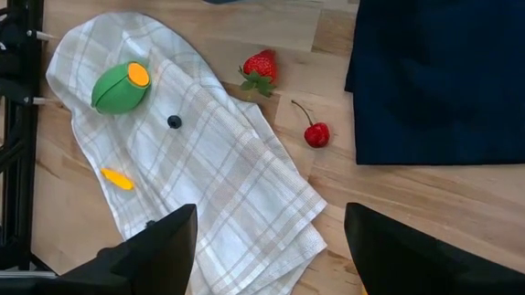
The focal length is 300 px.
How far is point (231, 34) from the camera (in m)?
0.318
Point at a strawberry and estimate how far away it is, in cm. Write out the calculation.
Location: (257, 71)
Edge pixels: (241, 73), (276, 73)
Size in pixels = 276 − 241 = 35 px
Actual size ≈ 3.4 cm
Depth = focal length × actual size / size in pixels = 300 × 3.4 / 35 = 29.1 cm
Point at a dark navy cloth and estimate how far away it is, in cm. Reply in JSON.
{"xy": [440, 77], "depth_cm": 22.2}
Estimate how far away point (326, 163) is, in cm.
28.1
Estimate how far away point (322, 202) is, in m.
0.269
